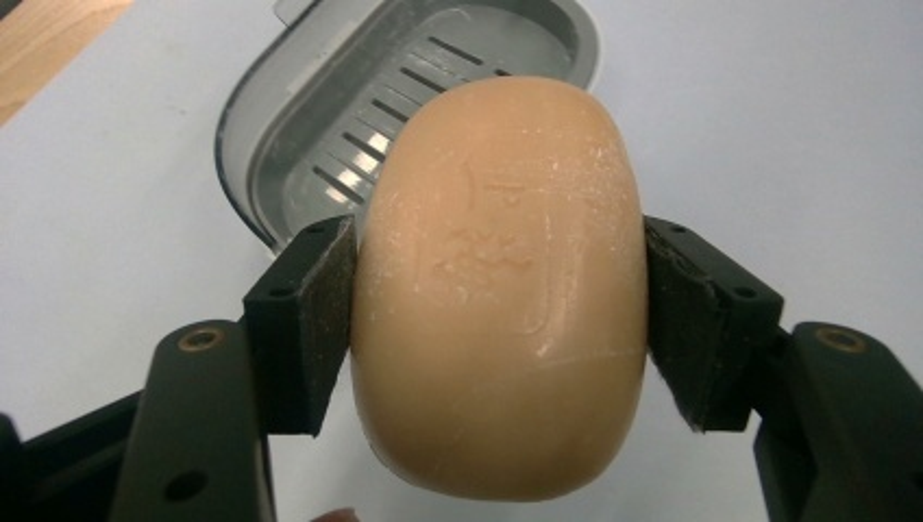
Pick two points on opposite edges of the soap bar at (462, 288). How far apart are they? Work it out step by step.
Physical size ≈ 5.6 cm
Opposite edges: (355, 288), (645, 288)
Size in the image = 645 − 355 = 290 px
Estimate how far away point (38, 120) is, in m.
0.198
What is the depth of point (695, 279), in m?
0.081
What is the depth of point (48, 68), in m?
0.220
